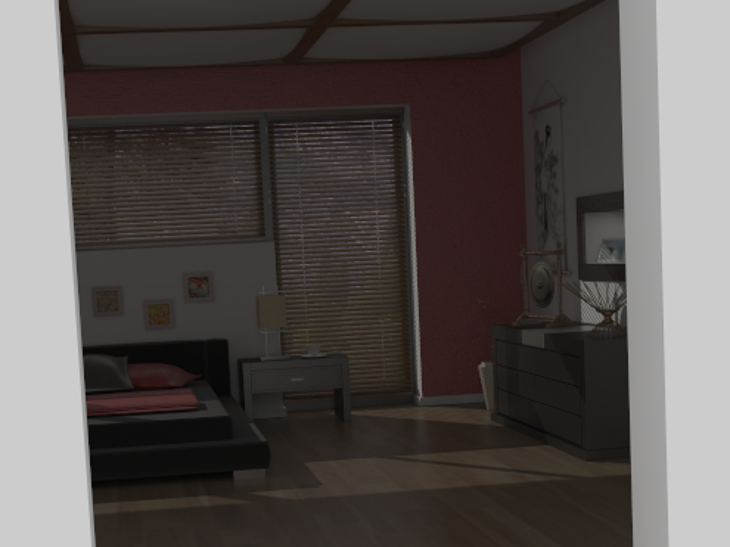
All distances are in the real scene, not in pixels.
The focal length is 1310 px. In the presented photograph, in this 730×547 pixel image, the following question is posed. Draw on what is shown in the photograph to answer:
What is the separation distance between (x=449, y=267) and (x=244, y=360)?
1.63 meters

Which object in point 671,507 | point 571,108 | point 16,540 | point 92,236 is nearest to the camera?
point 16,540

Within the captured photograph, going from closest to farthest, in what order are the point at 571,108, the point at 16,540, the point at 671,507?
the point at 16,540 → the point at 671,507 → the point at 571,108

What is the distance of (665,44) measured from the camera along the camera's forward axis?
2742 mm

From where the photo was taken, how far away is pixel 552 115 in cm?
865

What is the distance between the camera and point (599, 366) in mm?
6607

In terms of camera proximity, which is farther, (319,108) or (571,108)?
(319,108)

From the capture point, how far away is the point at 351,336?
30.6 ft

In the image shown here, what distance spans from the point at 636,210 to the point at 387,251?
6504 millimetres

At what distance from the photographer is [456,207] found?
9248 millimetres

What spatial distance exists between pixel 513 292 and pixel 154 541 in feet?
15.5

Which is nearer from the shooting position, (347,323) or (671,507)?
(671,507)

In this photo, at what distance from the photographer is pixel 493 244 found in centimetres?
930

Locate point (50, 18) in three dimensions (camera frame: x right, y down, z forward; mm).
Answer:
(-601, -486, 2523)

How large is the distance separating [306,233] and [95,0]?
3.22 metres

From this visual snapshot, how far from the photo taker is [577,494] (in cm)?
571

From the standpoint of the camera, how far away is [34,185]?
8.26 ft

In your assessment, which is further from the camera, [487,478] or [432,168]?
[432,168]

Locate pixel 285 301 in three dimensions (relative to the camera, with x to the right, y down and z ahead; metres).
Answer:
(-0.53, 0.19, 8.65)

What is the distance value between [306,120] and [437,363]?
1935 mm

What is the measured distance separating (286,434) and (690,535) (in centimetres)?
545

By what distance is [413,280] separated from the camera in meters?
9.32

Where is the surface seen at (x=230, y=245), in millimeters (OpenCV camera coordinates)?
(-910, -188, 8873)
